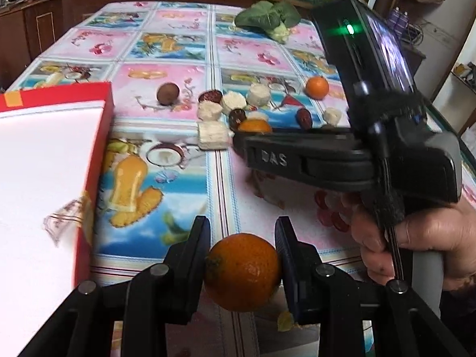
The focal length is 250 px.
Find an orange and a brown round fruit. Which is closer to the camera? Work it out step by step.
Orange: at (250, 123), depth ≈ 22.8 cm
Brown round fruit: at (241, 265), depth ≈ 8.9 cm
Comparison: 8.9 < 22.8
Closer: brown round fruit
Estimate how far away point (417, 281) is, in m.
0.102
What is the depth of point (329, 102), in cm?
33.9
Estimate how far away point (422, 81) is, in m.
1.375
